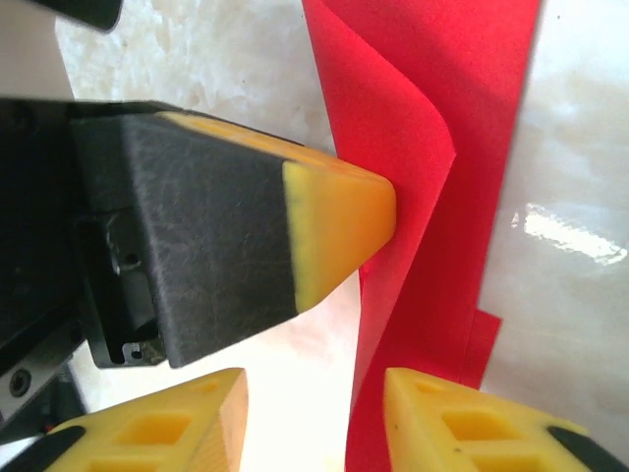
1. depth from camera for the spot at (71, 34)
approximately 36.3 centimetres
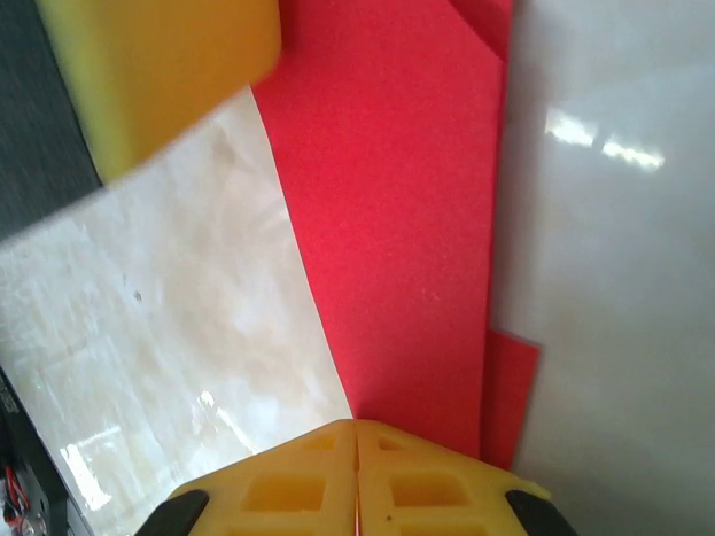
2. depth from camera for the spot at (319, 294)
approximately 9.2 centimetres
